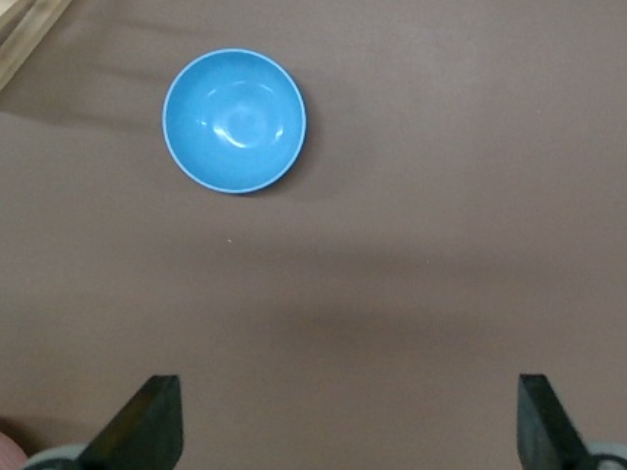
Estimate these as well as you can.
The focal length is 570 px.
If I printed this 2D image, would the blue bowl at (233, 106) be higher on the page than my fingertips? yes
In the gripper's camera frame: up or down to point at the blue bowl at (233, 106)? up
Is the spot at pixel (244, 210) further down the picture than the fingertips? no
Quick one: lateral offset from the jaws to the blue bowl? 144 mm left
